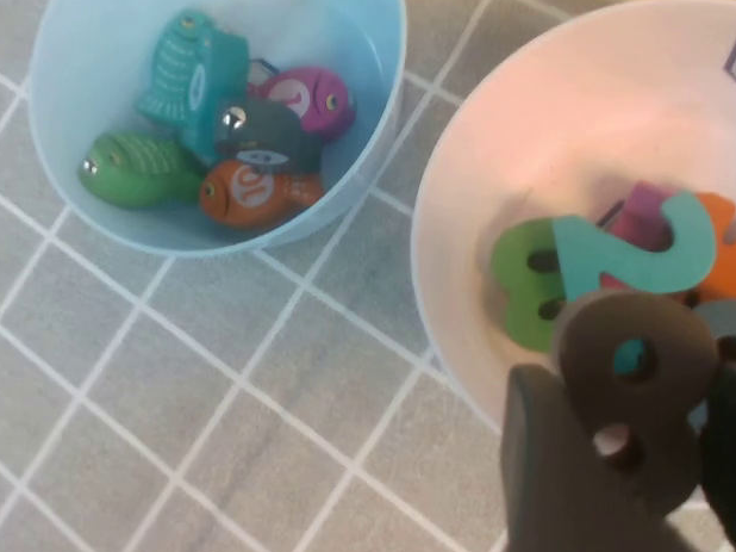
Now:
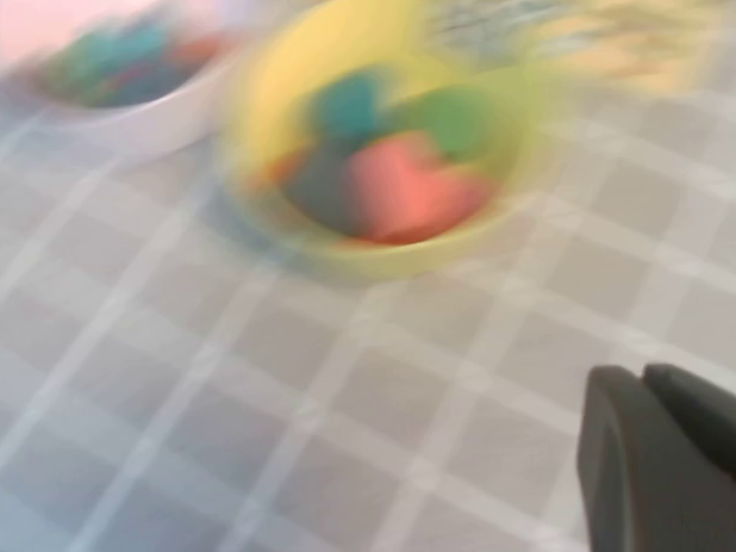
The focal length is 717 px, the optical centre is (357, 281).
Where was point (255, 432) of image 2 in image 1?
out of view
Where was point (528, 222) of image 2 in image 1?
out of view
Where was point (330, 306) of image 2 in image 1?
out of view
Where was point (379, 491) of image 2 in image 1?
out of view
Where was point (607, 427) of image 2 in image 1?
on the gripper
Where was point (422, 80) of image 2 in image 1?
out of view
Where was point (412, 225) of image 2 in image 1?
out of view
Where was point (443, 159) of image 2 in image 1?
out of view
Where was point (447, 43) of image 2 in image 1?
out of view
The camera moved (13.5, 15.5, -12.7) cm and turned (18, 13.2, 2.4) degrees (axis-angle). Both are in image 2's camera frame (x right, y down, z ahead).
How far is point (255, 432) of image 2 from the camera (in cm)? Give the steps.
Match in image 1: out of view, so can't triangulate
Depth by eye ≈ 26.6 cm
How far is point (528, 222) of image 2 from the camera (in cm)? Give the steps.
Match in image 1: out of view, so can't triangulate
Depth by eye ≈ 29.7 cm
